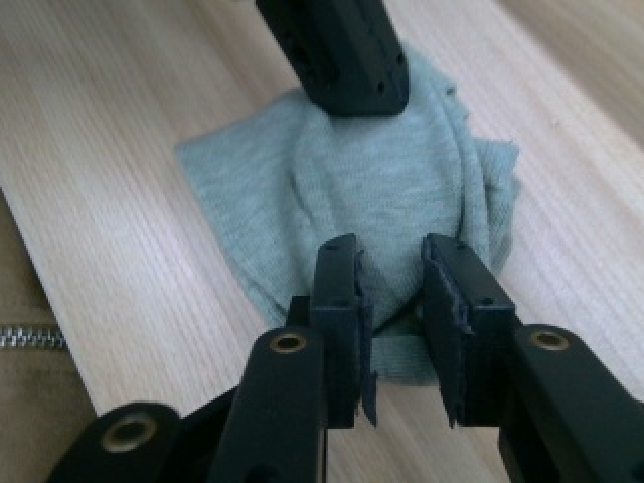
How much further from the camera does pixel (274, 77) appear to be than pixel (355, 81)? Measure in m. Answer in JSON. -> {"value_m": 0.041}
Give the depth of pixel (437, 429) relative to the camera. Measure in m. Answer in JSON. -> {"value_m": 0.113}
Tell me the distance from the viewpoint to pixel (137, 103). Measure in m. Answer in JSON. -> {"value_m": 0.154}
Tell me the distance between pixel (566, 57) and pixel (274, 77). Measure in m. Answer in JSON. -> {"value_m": 0.098}
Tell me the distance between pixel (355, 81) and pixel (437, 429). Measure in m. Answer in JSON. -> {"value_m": 0.093}
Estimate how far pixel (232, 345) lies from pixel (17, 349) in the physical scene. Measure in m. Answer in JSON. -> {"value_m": 0.081}
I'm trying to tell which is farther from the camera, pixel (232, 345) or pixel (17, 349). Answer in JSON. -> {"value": "pixel (17, 349)"}
